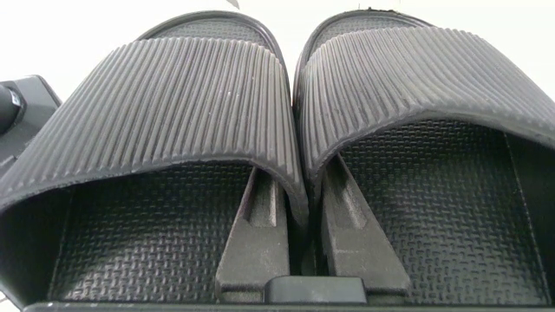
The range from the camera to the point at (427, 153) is 12.1 centimeters.
